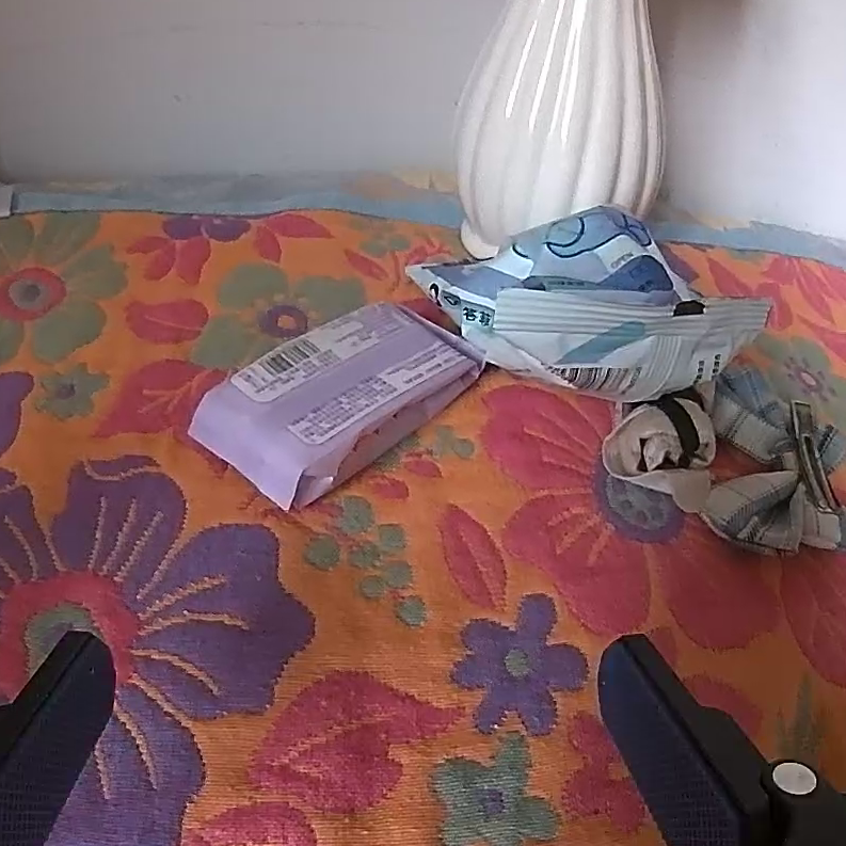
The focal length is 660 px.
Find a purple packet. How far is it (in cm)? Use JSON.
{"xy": [313, 413], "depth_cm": 17.3}
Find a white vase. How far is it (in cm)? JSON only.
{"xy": [561, 128], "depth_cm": 21.2}
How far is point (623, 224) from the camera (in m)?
0.170
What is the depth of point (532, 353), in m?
0.154
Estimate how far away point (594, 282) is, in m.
0.161
